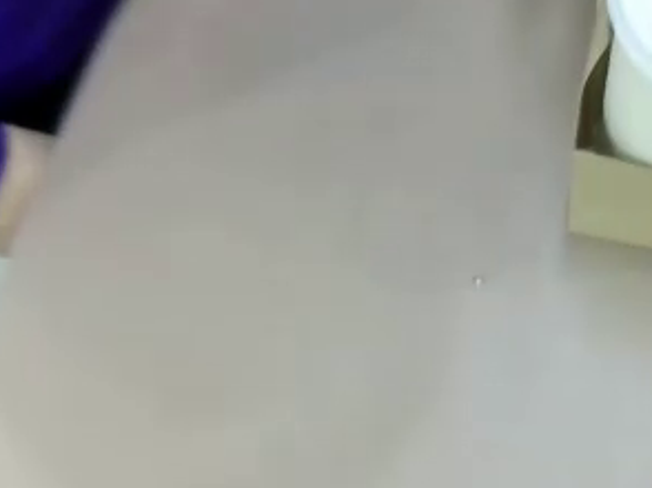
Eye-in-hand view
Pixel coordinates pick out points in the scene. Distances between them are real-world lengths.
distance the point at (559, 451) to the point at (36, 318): 32 cm.
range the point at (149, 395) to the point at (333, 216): 15 cm.
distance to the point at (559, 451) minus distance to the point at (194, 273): -9 cm.
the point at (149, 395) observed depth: 45 cm.
